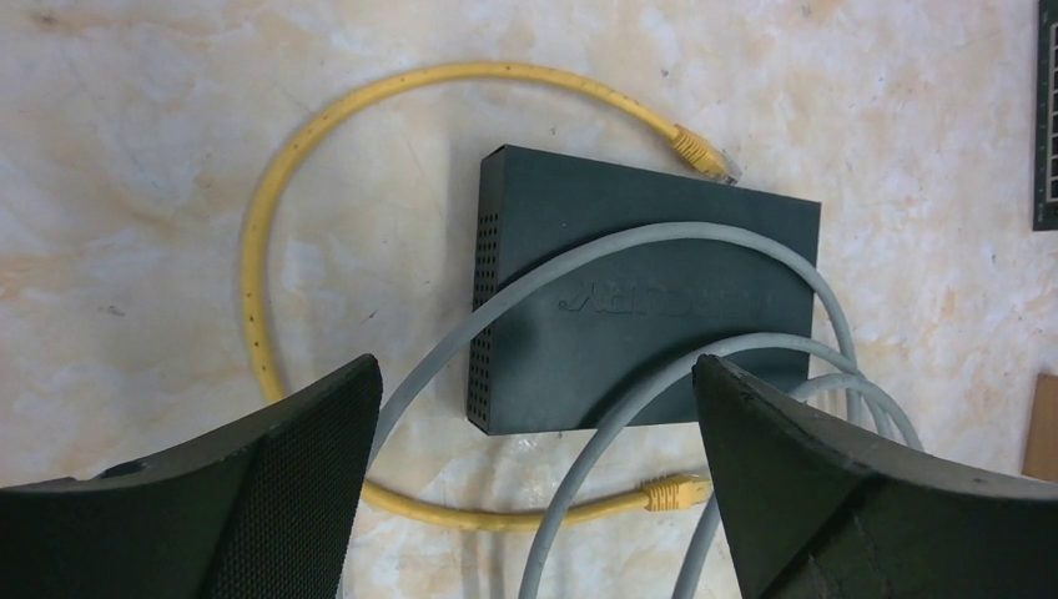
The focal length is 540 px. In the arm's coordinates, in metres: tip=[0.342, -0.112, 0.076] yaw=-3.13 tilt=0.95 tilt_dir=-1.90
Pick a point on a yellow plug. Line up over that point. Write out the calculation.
Yellow plug: at (678, 492)
Where the gripper would land: (490, 357)
Gap right in the image ≈ 0.097 m
Gap up in the image ≈ -0.067 m
Image right, in the arm's axes = (cos(yaw), sin(yaw)) = (cos(-3.13), sin(-3.13)) = (-1.000, -0.012)
Image up, in the arm's axes = (-sin(yaw), cos(yaw)) = (0.012, -1.000)
Move = gap right · image right + gap up · image up = 0.097 · (-1.000, -0.012) + (-0.067) · (0.012, -1.000) = (-0.098, 0.066) m
Goal = tip + move = (0.342, -0.112) + (-0.098, 0.066) = (0.244, -0.046) m
Distance to move = √((-0.098)² + 0.066²) = 0.118 m
Lined up to begin with (within 0.02 m)? 0.118 ≥ 0.02, so no
